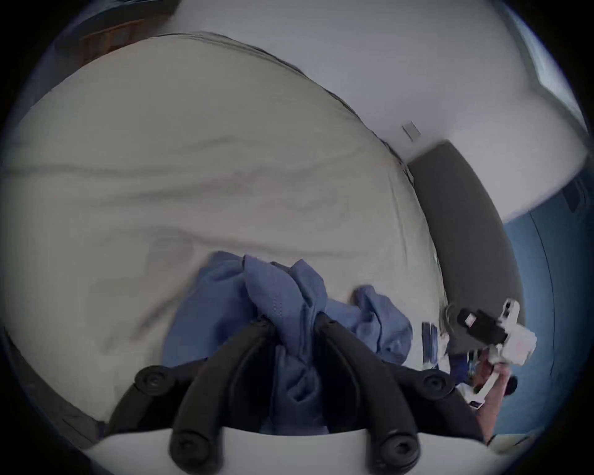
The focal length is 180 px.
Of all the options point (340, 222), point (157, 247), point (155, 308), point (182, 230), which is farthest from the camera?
point (340, 222)

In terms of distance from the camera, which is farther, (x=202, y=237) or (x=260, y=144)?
(x=260, y=144)

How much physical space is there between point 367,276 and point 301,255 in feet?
0.58

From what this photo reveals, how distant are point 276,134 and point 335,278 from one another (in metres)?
0.34

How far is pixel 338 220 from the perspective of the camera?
1.190ft

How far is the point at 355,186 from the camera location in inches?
18.91

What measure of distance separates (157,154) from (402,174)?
1.36 metres

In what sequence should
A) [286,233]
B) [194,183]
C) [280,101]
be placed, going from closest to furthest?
[194,183] < [286,233] < [280,101]

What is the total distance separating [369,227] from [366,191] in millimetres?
147

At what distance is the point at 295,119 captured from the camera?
1.475 feet

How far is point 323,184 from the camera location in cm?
38.3

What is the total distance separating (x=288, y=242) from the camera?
0.26 m

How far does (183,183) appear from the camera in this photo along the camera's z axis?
7.71 inches

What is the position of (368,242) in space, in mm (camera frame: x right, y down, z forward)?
(171, 10, 405)

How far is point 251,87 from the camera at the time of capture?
0.40m

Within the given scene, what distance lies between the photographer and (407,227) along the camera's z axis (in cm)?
65.8

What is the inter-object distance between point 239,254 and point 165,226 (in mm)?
98

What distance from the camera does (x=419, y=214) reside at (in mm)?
918

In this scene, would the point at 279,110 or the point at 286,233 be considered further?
the point at 279,110

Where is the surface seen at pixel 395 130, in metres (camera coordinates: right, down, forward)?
(0.765, -0.843, 1.065)

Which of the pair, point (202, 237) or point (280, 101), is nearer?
point (202, 237)

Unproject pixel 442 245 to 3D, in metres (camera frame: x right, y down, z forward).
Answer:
(0.901, 0.046, 0.851)

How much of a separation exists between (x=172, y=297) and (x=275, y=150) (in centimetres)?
31.8
